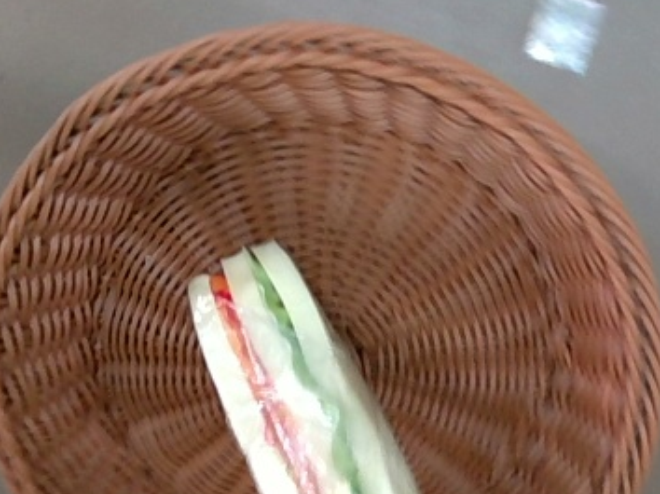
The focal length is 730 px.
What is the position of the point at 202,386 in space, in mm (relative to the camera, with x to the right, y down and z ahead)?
(-62, 68, 350)

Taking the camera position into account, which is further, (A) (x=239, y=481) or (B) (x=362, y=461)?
(A) (x=239, y=481)

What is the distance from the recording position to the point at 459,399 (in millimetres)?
343

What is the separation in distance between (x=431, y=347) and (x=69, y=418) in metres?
0.18

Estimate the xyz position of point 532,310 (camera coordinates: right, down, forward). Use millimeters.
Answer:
(94, 30, 332)

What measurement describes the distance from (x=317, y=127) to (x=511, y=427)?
17.0 cm

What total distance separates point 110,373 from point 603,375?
232 millimetres

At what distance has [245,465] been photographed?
0.35 meters

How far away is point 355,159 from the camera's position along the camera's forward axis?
1.070ft

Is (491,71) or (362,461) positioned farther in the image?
(491,71)

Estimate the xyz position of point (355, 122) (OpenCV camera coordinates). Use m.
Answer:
(0.011, -0.054, 0.318)

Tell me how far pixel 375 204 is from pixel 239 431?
0.386ft

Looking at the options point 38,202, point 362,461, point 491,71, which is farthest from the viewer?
point 491,71

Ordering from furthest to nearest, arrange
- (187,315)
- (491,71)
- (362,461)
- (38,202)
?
(187,315) → (491,71) → (38,202) → (362,461)

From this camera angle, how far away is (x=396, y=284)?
335 mm

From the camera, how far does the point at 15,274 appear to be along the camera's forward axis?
0.31 meters

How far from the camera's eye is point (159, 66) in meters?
0.28

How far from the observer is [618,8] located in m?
0.31

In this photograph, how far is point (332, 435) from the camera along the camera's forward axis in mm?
269

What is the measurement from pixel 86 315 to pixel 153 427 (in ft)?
0.21

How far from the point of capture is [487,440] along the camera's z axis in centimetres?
34.6

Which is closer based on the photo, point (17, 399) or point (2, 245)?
point (2, 245)

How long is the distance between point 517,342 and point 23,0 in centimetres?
27.3
